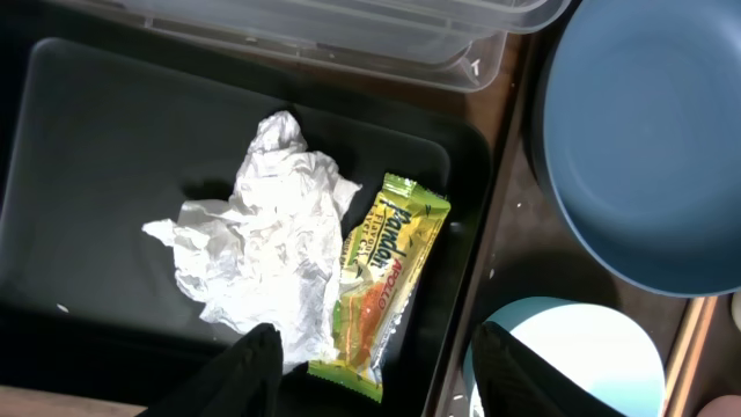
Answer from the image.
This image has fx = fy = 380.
My fingers reach the black tray at pixel (142,108) once I move 0.13 metres to the left, 0.03 metres up and 0.14 metres forward.
